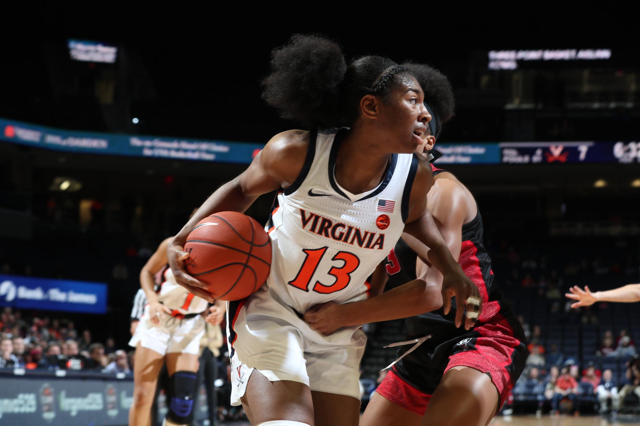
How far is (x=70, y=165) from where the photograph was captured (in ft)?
77.8

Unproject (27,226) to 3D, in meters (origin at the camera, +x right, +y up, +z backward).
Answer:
(-8.34, -0.39, -19.34)

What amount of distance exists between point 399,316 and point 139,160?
21.3 meters

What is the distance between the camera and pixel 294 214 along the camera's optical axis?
2.54 metres

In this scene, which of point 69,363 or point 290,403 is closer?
point 290,403

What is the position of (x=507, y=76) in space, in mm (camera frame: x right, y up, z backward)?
(6809, 4946, -24609)

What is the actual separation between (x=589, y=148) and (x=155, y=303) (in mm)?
18151

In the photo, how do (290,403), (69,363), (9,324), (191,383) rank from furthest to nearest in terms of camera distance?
(9,324) → (69,363) → (191,383) → (290,403)

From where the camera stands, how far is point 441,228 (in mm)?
2730

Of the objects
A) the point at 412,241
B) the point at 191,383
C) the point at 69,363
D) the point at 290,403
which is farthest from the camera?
the point at 69,363

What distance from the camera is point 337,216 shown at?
2.49 metres

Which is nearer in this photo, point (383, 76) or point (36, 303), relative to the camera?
point (383, 76)

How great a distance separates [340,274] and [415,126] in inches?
24.4

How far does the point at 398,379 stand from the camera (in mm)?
3055

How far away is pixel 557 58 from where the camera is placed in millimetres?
23859

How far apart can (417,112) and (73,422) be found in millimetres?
6990

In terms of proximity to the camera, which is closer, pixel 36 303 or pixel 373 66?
pixel 373 66

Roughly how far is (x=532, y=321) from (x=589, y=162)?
550cm

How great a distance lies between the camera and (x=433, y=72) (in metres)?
3.64

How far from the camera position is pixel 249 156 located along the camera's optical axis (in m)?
21.5

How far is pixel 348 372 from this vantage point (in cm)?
269

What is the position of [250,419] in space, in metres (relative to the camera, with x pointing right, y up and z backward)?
(-0.25, -0.76, -2.49)

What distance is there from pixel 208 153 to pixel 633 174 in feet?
47.7
